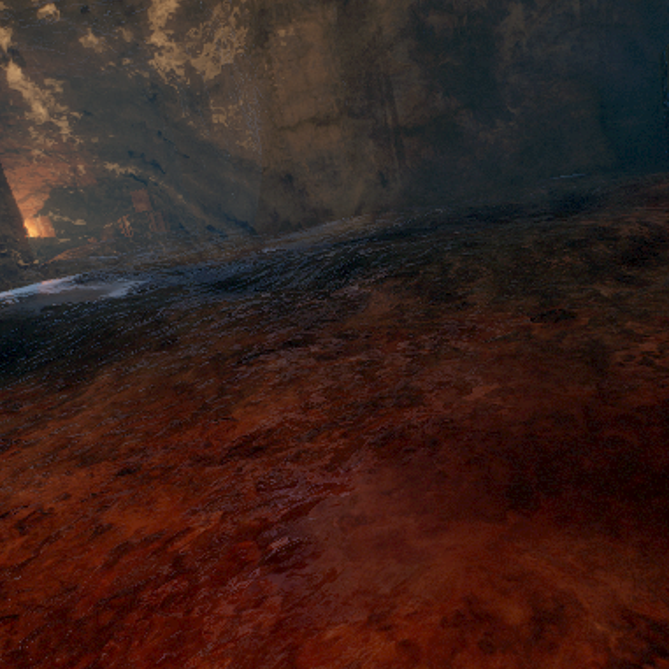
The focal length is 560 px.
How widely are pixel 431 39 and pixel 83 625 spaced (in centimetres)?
1096

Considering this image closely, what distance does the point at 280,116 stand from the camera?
30.0 feet

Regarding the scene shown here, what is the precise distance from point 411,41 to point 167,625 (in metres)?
10.3

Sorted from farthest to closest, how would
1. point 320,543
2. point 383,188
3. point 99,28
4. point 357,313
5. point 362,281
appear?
1. point 99,28
2. point 383,188
3. point 362,281
4. point 357,313
5. point 320,543

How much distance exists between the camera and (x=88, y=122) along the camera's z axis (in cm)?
1659

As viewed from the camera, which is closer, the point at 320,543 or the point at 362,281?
the point at 320,543

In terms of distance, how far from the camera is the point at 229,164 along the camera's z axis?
552 inches

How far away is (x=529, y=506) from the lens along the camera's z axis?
1245 millimetres

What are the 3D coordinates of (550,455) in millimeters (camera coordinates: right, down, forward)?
(564, 312, 1417)

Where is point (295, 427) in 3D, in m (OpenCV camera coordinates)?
(-0.12, 0.31, 1.96)

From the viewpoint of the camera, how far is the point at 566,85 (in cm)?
962

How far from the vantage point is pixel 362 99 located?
964 cm

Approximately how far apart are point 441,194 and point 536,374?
26.6ft

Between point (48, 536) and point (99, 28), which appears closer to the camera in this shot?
point (48, 536)

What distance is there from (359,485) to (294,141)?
27.9ft

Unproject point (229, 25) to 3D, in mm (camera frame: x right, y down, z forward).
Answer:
(-1767, -5348, 9662)

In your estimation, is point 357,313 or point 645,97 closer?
point 357,313

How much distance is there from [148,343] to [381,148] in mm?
7206

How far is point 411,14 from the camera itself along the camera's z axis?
9687 millimetres

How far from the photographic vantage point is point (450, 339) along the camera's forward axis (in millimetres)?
2444

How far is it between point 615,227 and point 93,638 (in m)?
3.73

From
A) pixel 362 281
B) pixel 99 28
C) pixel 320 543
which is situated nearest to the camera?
pixel 320 543

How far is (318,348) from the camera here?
2.71 m
